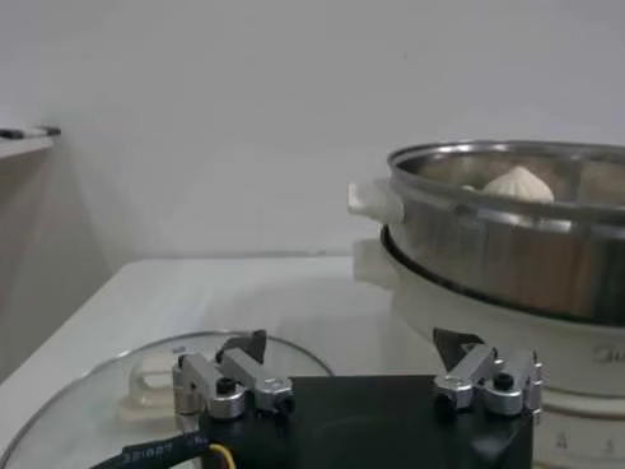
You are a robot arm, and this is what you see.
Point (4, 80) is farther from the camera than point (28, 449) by 29 cm.
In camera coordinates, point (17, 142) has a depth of 59 cm.
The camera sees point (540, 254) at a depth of 25 cm.
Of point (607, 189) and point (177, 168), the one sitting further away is point (177, 168).
